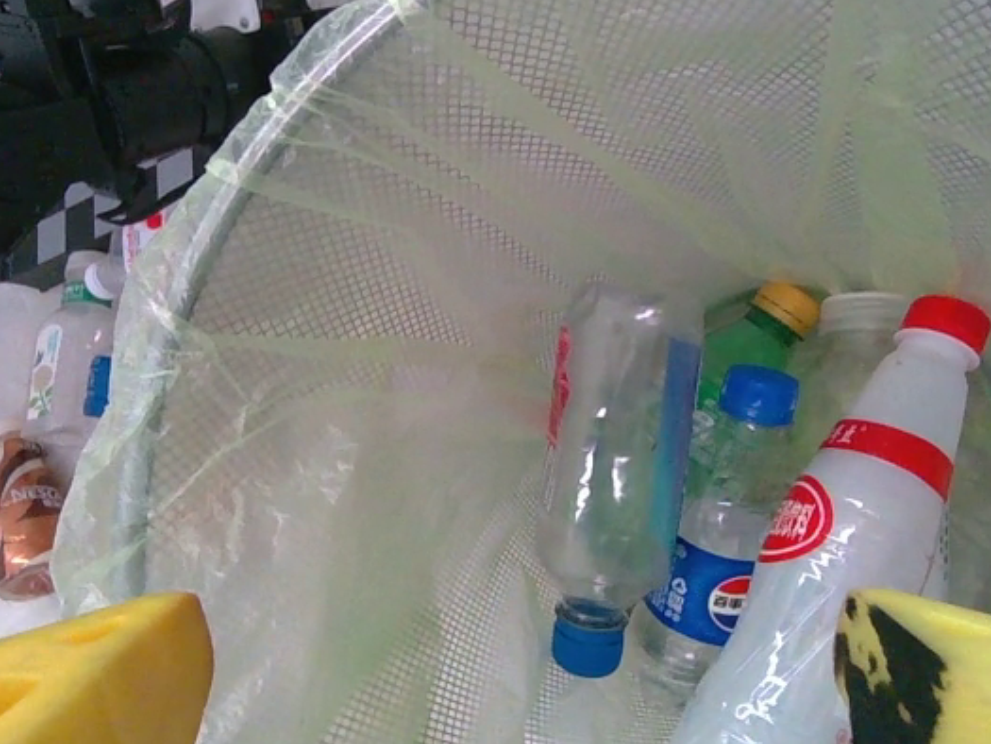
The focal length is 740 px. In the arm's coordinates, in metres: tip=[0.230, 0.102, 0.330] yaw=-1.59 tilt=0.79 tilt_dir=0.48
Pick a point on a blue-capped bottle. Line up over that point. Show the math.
Blue-capped bottle: at (688, 620)
Where the gripper would land: (756, 550)
Error right in the image ~ -0.034 m
Error up in the image ~ -0.030 m
Image right, in the arm's axes = (cos(yaw), sin(yaw)) = (cos(-1.59), sin(-1.59)) = (-0.019, -1.000)
Image up, in the arm's axes = (-sin(yaw), cos(yaw)) = (1.000, -0.019)
Move = error right * image right + error up * image up = -0.034 * (-0.019, -1.000) + (-0.030) * (1.000, -0.019) = (-0.029, 0.035) m
Goal = tip + move = (0.230, 0.102) + (-0.029, 0.035) = (0.201, 0.137) m
Distance to move = sqrt((-0.029)**2 + 0.035**2) = 0.045 m
Lined up already (within 0.02 m)? 0.045 >= 0.02, so no
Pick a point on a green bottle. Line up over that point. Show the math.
Green bottle: at (778, 318)
Where the gripper would land: (756, 550)
Error right in the image ~ 0.007 m
Error up in the image ~ 0.102 m
Image right, in the arm's axes = (cos(yaw), sin(yaw)) = (cos(-1.59), sin(-1.59)) = (-0.019, -1.000)
Image up, in the arm's axes = (-sin(yaw), cos(yaw)) = (1.000, -0.019)
Move = error right * image right + error up * image up = 0.007 * (-0.019, -1.000) + 0.102 * (1.000, -0.019) = (0.102, -0.009) m
Goal = tip + move = (0.230, 0.102) + (0.102, -0.009) = (0.332, 0.093) m
Distance to move = sqrt(0.102**2 + (-0.009)**2) = 0.102 m
Lined up already (within 0.02 m)? 0.102 >= 0.02, so no
